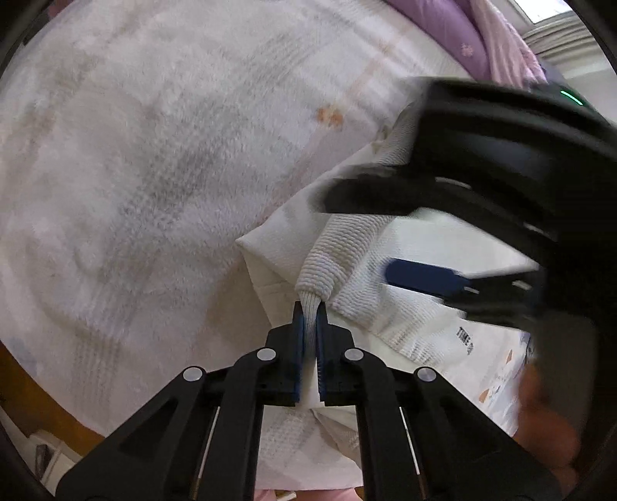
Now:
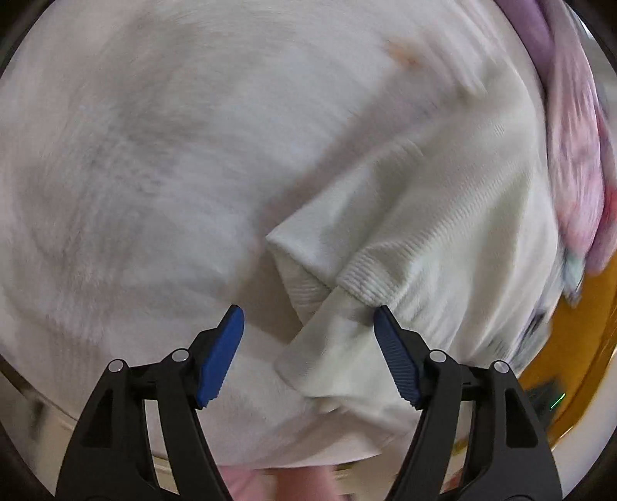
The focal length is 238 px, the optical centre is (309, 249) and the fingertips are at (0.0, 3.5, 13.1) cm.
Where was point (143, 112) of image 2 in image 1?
[158, 177]
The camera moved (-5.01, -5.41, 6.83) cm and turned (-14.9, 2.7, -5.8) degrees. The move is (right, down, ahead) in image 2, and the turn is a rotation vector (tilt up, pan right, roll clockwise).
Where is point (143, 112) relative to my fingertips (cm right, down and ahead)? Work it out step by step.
Same point in image 1: (158, 177)
Lens distortion: too large to triangulate
Estimated depth ≈ 11.5 cm
Right of the camera ≈ -11.6 cm
Down from the camera ≈ -9.6 cm
Offset = (right, down, depth) - fingertips = (-11.6, -9.6, 11.5) - (0.0, 3.5, 13.1) = (-11.6, -13.1, -1.6) cm
Between the fingers? no
